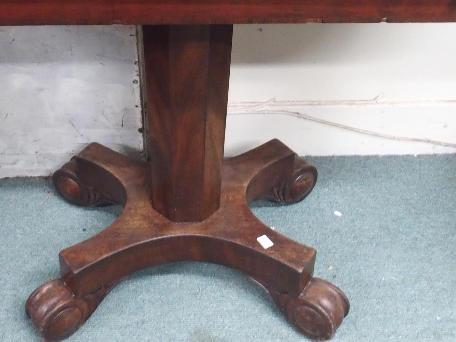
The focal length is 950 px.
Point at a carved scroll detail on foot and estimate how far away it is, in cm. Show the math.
Location: (314, 308)
Edges: (276, 304), (348, 311)
Size in pixels = sqrt((348 - 276)^2 + (311 - 304)^2) = 72 px
True size ≈ 10.6 cm
Distance = focal length * true size / size in pixels = 950 * 10.6 / 72 = 139.9 cm
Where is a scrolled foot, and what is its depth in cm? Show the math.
Location: (60, 309)
Edges: (28, 317), (107, 293)
Size in pixels = sqrt((107 - 28)^2 + (317 - 293)^2) = 83 px
True size ≈ 12.1 cm
Distance = focal length * true size / size in pixels = 950 * 12.1 / 83 = 138.5 cm
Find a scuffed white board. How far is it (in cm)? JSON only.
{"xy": [33, 95], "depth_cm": 162.2}
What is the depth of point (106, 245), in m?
1.43
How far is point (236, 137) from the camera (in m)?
1.73
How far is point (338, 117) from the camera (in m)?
1.72
